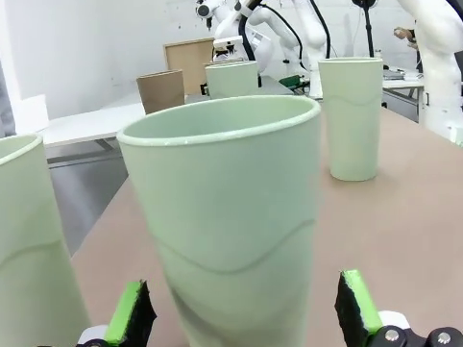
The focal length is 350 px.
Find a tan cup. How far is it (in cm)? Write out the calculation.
Location: (161, 89)
Endpoints: (140, 96), (183, 85)
Span in pixels = √((183 - 140)² + (96 - 85)²) = 44 px
Physical span ≈ 8.1 cm
Depth = focal length × physical span / span in pixels = 350 × 8.1 / 44 = 64.4 cm
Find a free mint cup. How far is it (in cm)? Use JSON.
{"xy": [223, 169], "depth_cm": 11.6}
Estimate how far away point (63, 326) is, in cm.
17.9
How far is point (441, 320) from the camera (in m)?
0.204
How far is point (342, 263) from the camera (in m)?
0.292
